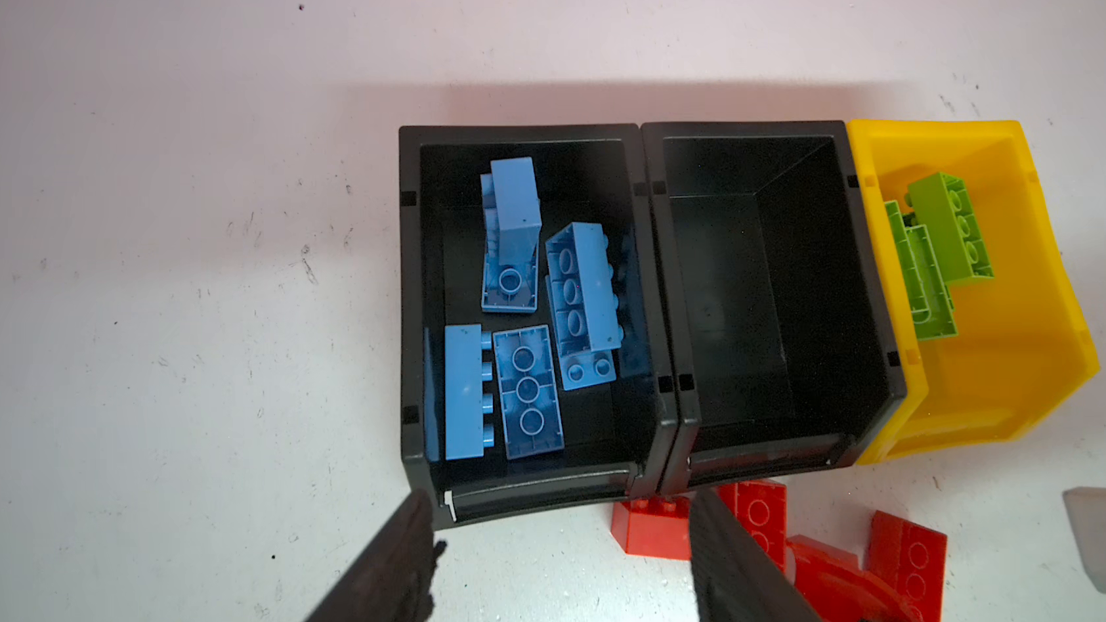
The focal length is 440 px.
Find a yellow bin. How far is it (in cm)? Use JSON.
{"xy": [1019, 372], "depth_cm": 27.4}
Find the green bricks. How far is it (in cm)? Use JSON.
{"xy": [943, 230], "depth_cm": 27.3}
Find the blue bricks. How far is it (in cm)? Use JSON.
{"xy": [526, 391], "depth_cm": 24.8}
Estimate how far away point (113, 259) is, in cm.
25.4
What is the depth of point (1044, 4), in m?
0.40
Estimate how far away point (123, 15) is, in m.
0.29
